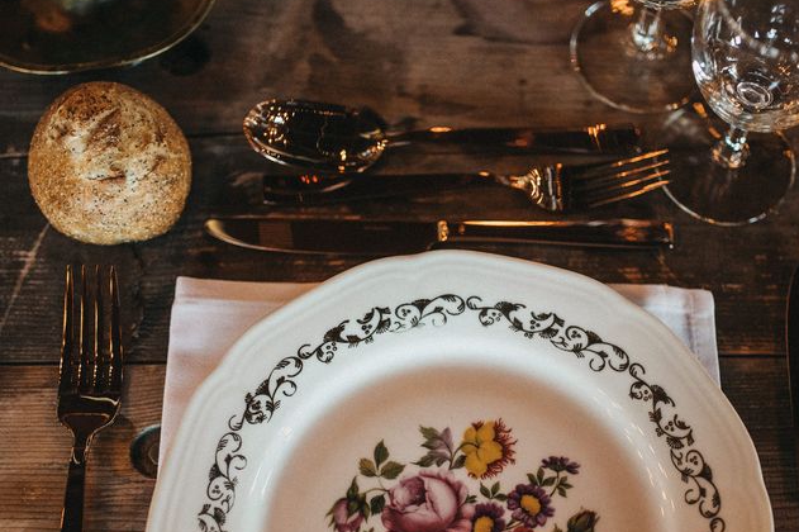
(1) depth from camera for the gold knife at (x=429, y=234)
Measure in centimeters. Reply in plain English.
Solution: From the lens, the gold knife at (x=429, y=234) is about 58.5cm away.
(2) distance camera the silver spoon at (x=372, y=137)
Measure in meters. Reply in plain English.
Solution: In this image, the depth of the silver spoon at (x=372, y=137) is roughly 0.607m.
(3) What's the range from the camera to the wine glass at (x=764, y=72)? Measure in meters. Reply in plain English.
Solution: Along the camera's viewing axis, the wine glass at (x=764, y=72) is 0.562m out.
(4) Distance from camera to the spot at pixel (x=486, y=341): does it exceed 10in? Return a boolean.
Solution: True
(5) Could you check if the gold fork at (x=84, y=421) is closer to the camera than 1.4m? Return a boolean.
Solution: True
